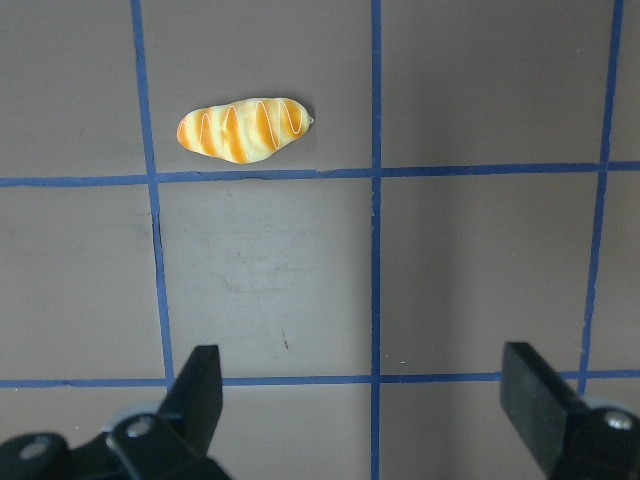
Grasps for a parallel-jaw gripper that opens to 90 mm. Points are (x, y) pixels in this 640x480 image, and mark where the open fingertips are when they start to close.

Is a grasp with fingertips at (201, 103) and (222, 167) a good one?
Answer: Yes

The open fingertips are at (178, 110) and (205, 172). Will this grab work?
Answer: No

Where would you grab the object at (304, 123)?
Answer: [[237, 91], [255, 172]]

